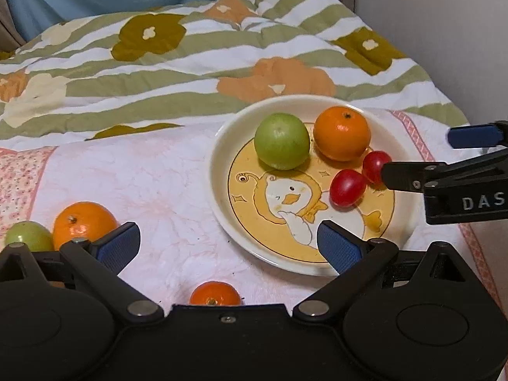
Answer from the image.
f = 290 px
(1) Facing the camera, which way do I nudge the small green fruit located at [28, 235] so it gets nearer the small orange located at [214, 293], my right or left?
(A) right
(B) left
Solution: B
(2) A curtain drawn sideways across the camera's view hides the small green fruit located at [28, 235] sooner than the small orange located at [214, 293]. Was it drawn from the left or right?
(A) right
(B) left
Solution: B
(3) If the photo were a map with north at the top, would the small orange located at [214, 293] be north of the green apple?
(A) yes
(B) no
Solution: B
